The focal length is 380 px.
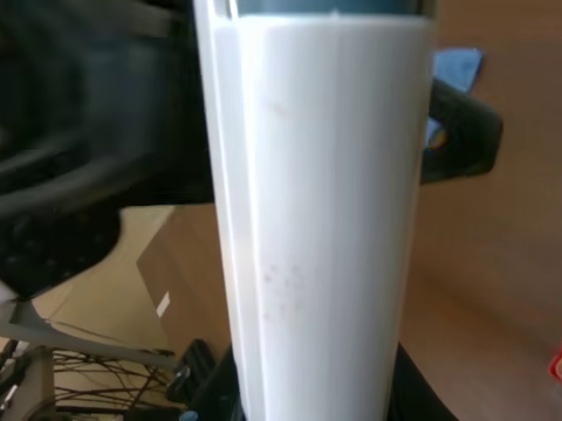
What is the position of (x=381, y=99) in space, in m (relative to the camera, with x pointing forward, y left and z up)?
(0.049, -0.013, 0.015)

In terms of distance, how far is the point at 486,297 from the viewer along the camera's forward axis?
0.347 metres

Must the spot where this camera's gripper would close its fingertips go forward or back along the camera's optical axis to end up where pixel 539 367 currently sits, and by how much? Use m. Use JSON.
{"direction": "forward", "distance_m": 0.197}

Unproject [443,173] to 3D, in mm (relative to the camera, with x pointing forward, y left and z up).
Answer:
(106, -46, 11)

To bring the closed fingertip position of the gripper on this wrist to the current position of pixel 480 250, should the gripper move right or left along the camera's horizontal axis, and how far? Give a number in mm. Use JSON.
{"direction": "right", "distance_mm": 193}

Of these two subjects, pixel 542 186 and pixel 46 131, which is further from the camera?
pixel 542 186

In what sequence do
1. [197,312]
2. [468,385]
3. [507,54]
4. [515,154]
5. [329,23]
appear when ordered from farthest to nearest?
[197,312] → [507,54] → [515,154] → [468,385] → [329,23]

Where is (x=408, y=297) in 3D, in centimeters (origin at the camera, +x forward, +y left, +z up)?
(40.4, -13.8, -9.4)

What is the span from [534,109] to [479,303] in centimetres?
22.2

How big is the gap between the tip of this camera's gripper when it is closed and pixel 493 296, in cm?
31.5

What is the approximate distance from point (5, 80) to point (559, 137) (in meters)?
0.439

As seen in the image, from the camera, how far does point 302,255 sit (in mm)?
57

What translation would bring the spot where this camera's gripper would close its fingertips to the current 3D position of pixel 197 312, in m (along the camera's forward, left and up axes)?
(0.551, 0.146, -0.139)

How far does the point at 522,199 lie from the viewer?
36.3 centimetres

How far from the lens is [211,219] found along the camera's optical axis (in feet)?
2.450

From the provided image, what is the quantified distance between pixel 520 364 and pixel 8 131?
372 mm

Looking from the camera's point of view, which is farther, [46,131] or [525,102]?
[525,102]

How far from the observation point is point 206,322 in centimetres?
62.2

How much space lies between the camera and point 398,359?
3.10 inches

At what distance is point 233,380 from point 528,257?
0.356 metres

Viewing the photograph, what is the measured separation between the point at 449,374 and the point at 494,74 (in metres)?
0.353

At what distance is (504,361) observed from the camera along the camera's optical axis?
0.316 metres

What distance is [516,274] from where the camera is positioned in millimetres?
339

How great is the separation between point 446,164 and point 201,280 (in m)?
0.620

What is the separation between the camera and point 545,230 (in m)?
0.336

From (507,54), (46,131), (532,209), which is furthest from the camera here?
(507,54)

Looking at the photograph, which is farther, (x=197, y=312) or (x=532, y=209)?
(x=197, y=312)
